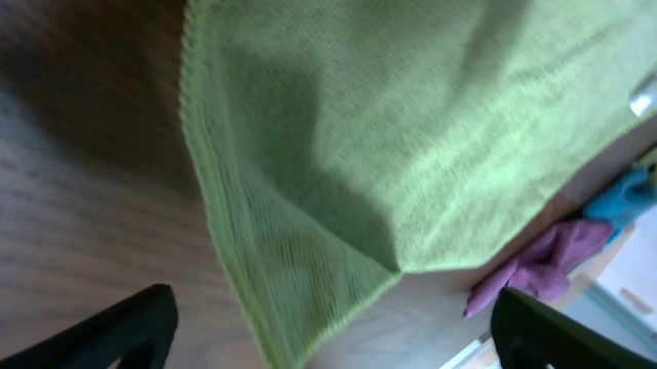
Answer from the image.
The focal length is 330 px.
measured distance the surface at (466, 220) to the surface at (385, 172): 4.3 inches.
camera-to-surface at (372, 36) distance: 4.2 inches.
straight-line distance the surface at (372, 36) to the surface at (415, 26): 0.7 inches.
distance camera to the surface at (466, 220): 9.2 inches.
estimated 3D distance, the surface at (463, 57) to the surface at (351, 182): 2.7 inches.
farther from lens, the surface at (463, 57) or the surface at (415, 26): The surface at (463, 57).
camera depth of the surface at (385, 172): 6.2 inches.
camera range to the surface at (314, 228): 5.8 inches.
